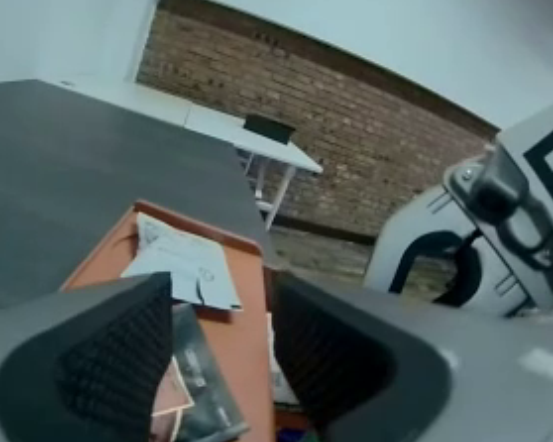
> If I'm looking through this camera, how far away is the point at (274, 20) in m? Number only.
1.46
> What's the z-distance of the point at (115, 232) from the camera in m? Number only.
0.22
> Report the depth value at the point at (236, 169). Measure in m. Number only.
0.76
> Check if the point at (145, 74) is closer to camera than the point at (409, 98). Answer yes or no.
yes
> Which of these is closer to the viewer: the point at (84, 399) or the point at (444, 72)?
point at (84, 399)
> How far do you reckon the point at (145, 74) is from the point at (409, 98) in m? Number only.
1.84
